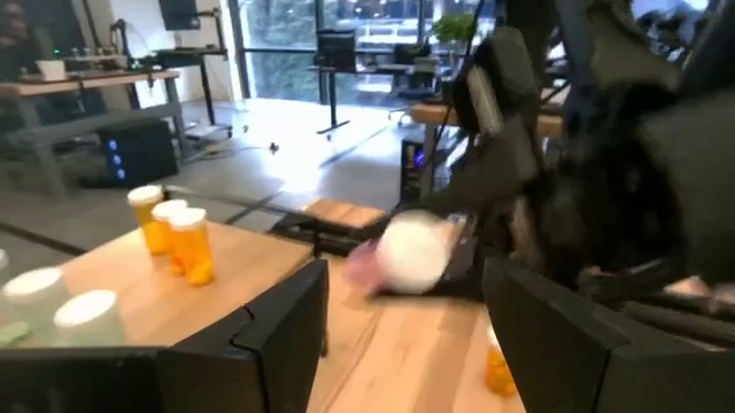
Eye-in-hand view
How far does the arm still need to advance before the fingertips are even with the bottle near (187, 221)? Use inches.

6.7 in

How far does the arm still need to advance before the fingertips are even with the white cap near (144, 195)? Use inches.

8.6 in

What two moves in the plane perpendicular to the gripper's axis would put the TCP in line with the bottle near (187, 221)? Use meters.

0.153 m to the left, 0.051 m down

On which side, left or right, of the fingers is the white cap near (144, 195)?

Left

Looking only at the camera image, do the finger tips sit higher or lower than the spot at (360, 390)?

Higher

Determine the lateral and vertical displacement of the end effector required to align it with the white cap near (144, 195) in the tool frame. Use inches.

8.5 in to the left, 1.8 in down

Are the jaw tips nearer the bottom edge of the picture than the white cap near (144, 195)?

Yes

